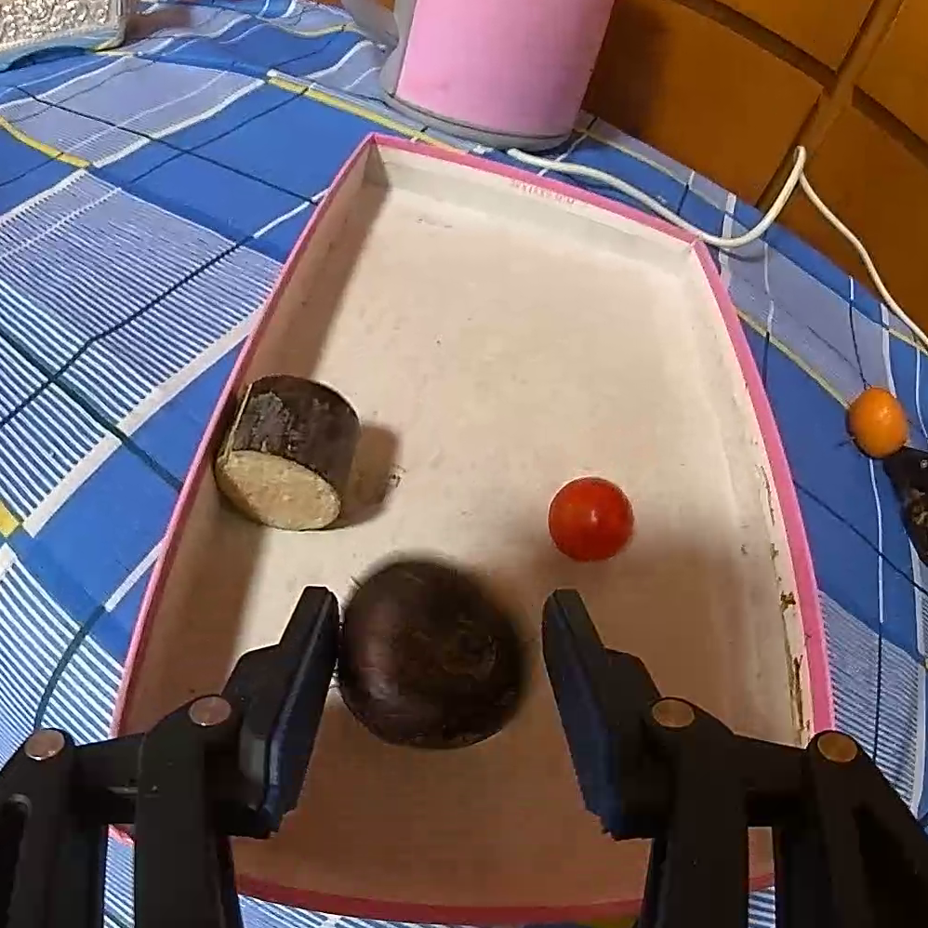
- please estimate depth for the dark brown round fruit
Roughly is fine. Spell it out.
- Four inches
- Grasp planning: width of the small red tomato? Roughly is fine. Spell it out.
- One inch
- what is distance of the small red tomato to the camera
Roughly is fine. Spell it out.
- Six inches
- How far is the small red tomato at (590, 516) to the dark brown round fruit at (430, 655)? Roughly is fine. Spell it out.
- Three inches
